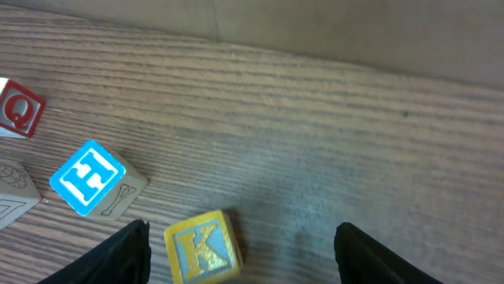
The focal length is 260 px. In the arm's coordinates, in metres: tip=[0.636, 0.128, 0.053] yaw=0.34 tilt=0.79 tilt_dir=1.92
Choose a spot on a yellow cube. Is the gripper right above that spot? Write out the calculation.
Yellow cube: pixel (200, 241)
Going straight down, the gripper lands at: (250, 235)
Offset right in the image ≈ -0.024 m
Offset up in the image ≈ -0.002 m
Image right, in the arm's axes = (cos(yaw), sin(yaw)) = (cos(0.34), sin(0.34)) = (0.943, 0.333)
Image up, in the arm's axes = (-sin(yaw), cos(yaw)) = (-0.333, 0.943)
Move = offset right × image right + offset up × image up = -0.024 × (0.943, 0.333) + (-0.002) × (-0.333, 0.943) = (-0.022, -0.010) m
Target = tip + move = (0.636, 0.128) + (-0.022, -0.010) = (0.614, 0.118) m
Length of the move = √((-0.022)² + (-0.010)²) = 0.024 m
Lined up (within 0.02 m)? 0.024 ≥ 0.02, so no
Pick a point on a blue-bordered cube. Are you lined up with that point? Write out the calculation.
Blue-bordered cube: pixel (97, 181)
Going straight down, the gripper lands at: (250, 235)
Offset right in the image ≈ -0.079 m
Offset up in the image ≈ 0.025 m
Image right, in the arm's axes = (cos(yaw), sin(yaw)) = (cos(0.34), sin(0.34)) = (0.943, 0.333)
Image up, in the arm's axes = (-sin(yaw), cos(yaw)) = (-0.333, 0.943)
Move = offset right × image right + offset up × image up = -0.079 × (0.943, 0.333) + 0.025 × (-0.333, 0.943) = (-0.083, -0.003) m
Target = tip + move = (0.636, 0.128) + (-0.083, -0.003) = (0.553, 0.125) m
Length of the move = √((-0.083)² + (-0.003)²) = 0.083 m
Lined up (within 0.02 m)? 0.083 ≥ 0.02, so no
